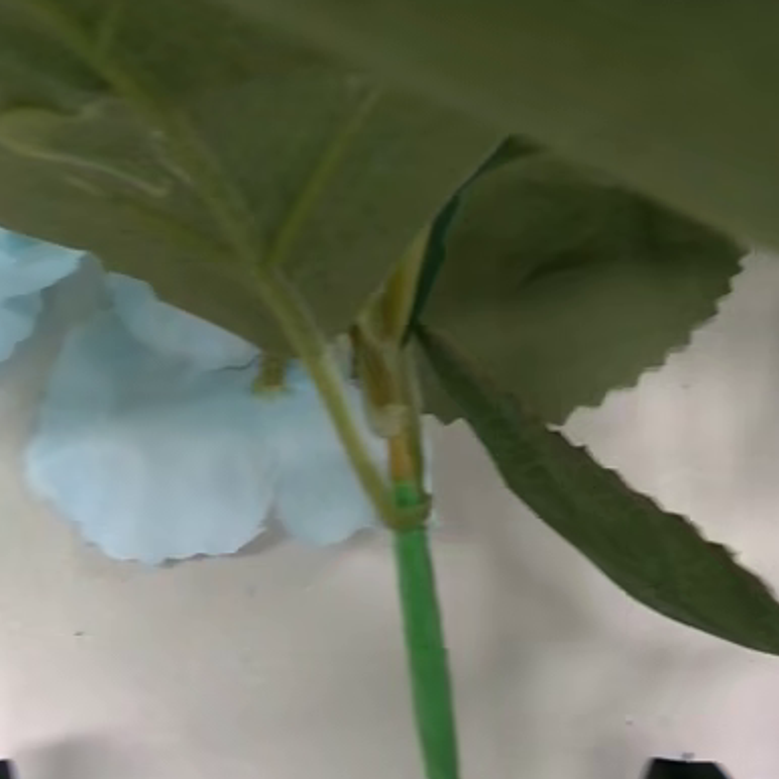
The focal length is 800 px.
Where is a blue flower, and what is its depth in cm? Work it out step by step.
Position in the image: (144, 428)
Edges: (52, 380), (348, 536)
Apparent size = sqrt((348 - 52)^2 + (536 - 380)^2) = 335 px
True size ≈ 5.2 cm
Depth = focal length * true size / apparent size = 800 * 5.2 / 335 = 12.4 cm
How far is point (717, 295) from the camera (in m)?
0.14
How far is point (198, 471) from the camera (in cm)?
12.0
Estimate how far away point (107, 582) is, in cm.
12.0
